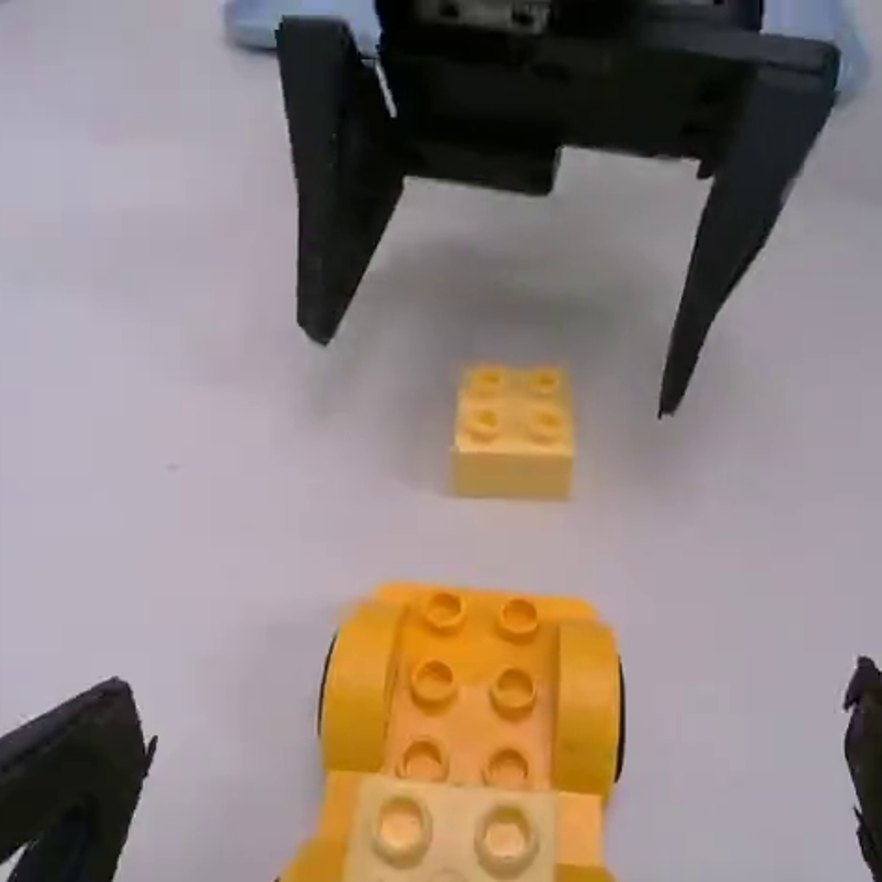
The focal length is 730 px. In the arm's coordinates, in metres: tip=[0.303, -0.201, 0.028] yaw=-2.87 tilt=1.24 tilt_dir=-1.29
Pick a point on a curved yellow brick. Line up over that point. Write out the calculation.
Curved yellow brick: at (359, 682)
Where the gripper would land: (504, 802)
Gap right in the image ≈ -0.027 m
Gap up in the image ≈ 0.024 m
Image right, in the arm's axes = (cos(yaw), sin(yaw)) = (cos(-2.87), sin(-2.87)) = (-0.963, -0.268)
Image up, in the arm's axes = (-sin(yaw), cos(yaw)) = (0.268, -0.963)
Move = gap right · image right + gap up · image up = -0.027 · (-0.963, -0.268) + 0.024 · (0.268, -0.963) = (0.032, -0.016) m
Target = tip + move = (0.303, -0.201) + (0.032, -0.016) = (0.335, -0.217) m
Length of the move = √(0.032² + (-0.016)²) = 0.036 m
Lined up before the move (within 0.02 m)? 0.036 ≥ 0.02, so no
